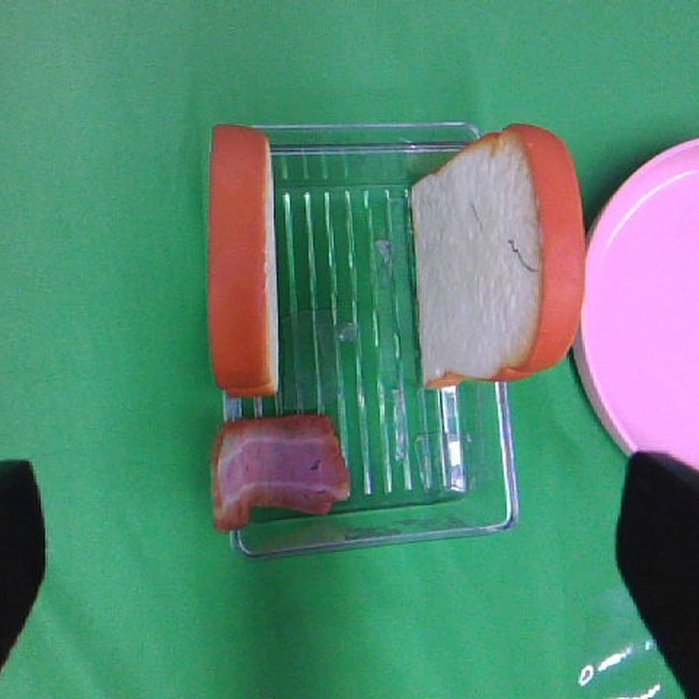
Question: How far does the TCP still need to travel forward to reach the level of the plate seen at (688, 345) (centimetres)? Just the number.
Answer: 27.1

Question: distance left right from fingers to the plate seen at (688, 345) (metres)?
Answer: right 0.205

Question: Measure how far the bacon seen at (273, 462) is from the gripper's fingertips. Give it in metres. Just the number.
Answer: 0.248

